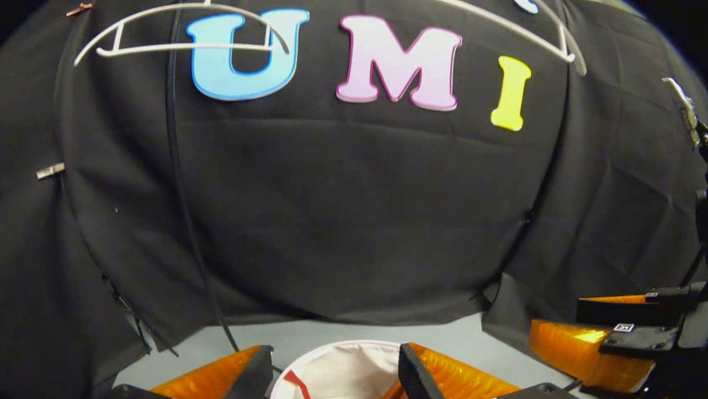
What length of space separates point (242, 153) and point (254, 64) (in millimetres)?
271

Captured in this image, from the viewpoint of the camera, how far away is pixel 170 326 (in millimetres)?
884

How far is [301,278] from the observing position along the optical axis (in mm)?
887

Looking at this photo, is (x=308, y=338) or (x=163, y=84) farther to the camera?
(x=308, y=338)

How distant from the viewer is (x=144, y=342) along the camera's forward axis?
0.827m

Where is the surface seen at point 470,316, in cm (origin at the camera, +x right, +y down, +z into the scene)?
(59.6, 64.1, 113.3)

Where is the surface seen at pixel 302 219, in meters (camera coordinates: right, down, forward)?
(-0.151, 0.066, 0.773)

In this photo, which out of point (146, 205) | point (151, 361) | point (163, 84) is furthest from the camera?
point (151, 361)

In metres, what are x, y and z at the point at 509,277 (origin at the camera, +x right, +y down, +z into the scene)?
(0.716, 0.375, 1.032)

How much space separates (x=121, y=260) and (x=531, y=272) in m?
1.648

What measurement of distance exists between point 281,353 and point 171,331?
1.808 ft

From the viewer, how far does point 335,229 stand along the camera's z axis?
809mm

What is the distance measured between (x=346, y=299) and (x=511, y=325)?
80.5 cm

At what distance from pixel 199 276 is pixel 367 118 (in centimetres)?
83.7

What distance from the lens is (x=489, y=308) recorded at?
44.46 inches

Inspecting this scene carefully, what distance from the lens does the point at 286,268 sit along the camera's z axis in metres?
0.852

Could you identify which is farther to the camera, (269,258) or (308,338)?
(308,338)

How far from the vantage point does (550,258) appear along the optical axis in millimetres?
878

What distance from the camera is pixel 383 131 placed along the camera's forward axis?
2.260 ft

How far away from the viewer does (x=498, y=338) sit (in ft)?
3.309

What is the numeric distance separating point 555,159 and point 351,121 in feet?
2.790

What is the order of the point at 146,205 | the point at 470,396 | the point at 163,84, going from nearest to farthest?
the point at 470,396 → the point at 163,84 → the point at 146,205

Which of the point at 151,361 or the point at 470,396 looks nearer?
the point at 470,396
